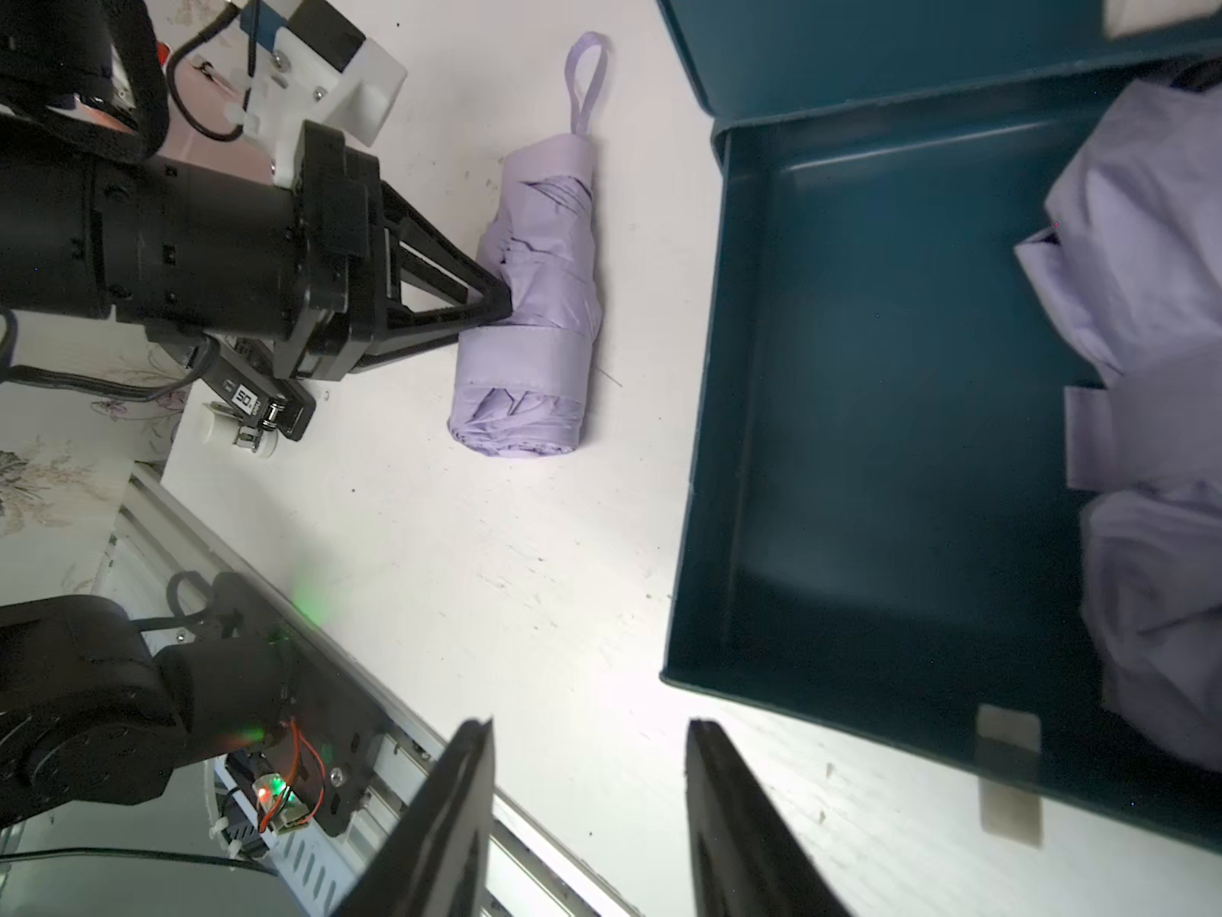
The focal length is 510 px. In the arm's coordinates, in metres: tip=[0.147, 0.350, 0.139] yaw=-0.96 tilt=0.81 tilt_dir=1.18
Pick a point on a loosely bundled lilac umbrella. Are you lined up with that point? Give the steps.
Loosely bundled lilac umbrella: at (525, 358)
Where the gripper would land, going straight down: (701, 674)
Error right in the image ≈ -0.085 m
Error up in the image ≈ 0.121 m
Image right, in the arm's axes = (cos(yaw), sin(yaw)) = (cos(-0.96), sin(-0.96)) = (0.574, -0.819)
Image up, in the arm's axes = (-sin(yaw), cos(yaw)) = (0.819, 0.574)
Move = error right * image right + error up * image up = -0.085 * (0.574, -0.819) + 0.121 * (0.819, 0.574) = (0.050, 0.139) m
New position = tip + move = (0.147, 0.350) + (0.050, 0.139) = (0.197, 0.489) m
Distance to move = sqrt(0.050^2 + 0.139^2) = 0.148 m
Lined up (within 0.02 m)? 0.148 >= 0.02, so no
